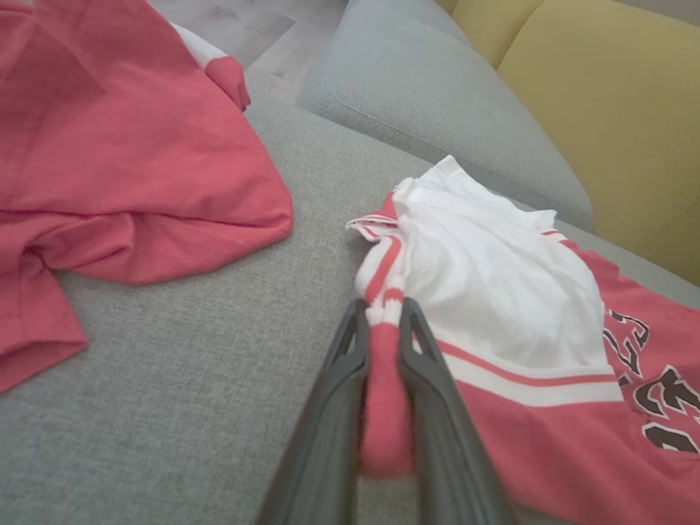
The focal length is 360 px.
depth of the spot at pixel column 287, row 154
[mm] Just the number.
274

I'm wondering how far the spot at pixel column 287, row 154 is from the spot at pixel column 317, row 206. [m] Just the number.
0.064

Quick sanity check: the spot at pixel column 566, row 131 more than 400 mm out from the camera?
yes

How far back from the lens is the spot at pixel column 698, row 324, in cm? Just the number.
26.0

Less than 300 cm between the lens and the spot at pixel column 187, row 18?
yes

